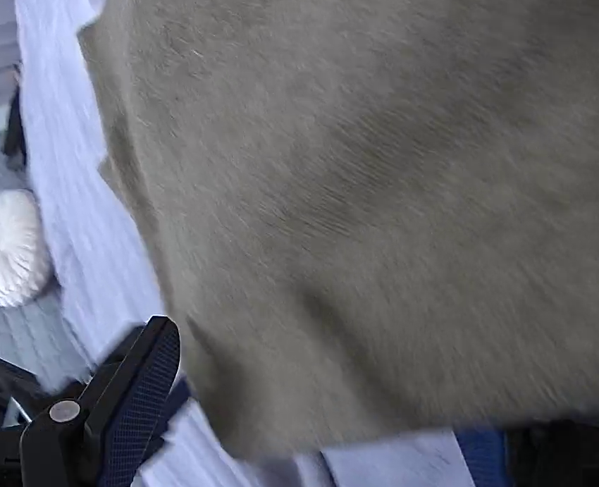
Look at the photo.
Prompt: Looking at this photo, what's the depth of the spot at pixel column 35, row 207?
Response: The depth is 1.216 meters.

Prompt: Is the gap between the camera and the spot at pixel column 320, row 136 smaller than 0.05 meters? Yes or no?
Response: No

Prompt: In this image, is the round white cushion over 3 meters away from the camera? Yes or no? (Use 'can't see it' if it's out of view.)
Response: No

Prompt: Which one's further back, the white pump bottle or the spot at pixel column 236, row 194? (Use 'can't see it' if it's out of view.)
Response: can't see it

